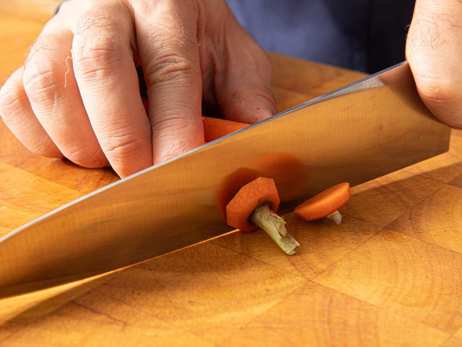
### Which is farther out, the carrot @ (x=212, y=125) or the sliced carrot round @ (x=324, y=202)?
Looks like the carrot.

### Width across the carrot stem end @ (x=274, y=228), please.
About 0.008 meters.

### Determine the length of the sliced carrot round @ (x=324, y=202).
close to 0.022 meters

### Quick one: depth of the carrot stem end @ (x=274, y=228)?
About 0.269 meters.

